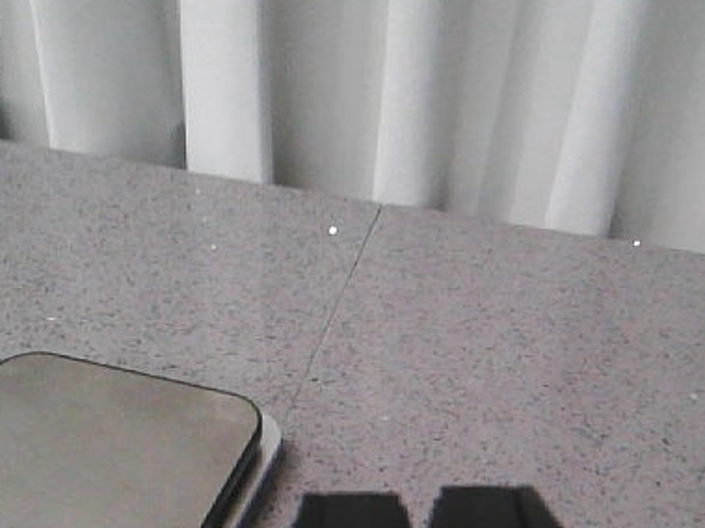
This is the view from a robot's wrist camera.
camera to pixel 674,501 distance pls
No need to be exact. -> ~45 centimeters
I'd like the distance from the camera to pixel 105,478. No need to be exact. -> ~39 centimeters
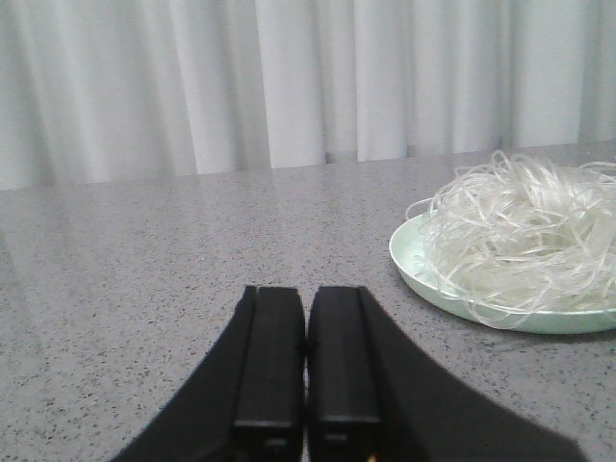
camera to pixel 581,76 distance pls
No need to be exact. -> ~66 centimeters
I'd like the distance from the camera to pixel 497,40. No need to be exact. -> ~67 centimeters
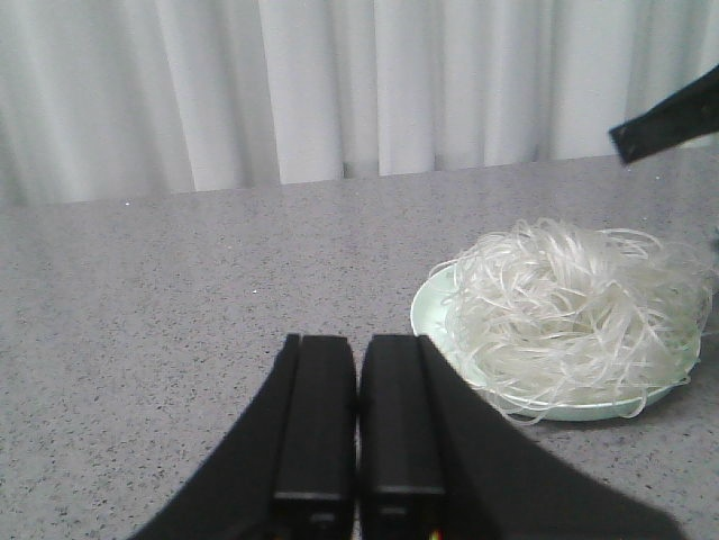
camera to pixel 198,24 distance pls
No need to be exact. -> ~65 centimeters
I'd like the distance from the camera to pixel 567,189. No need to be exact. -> ~63 centimeters
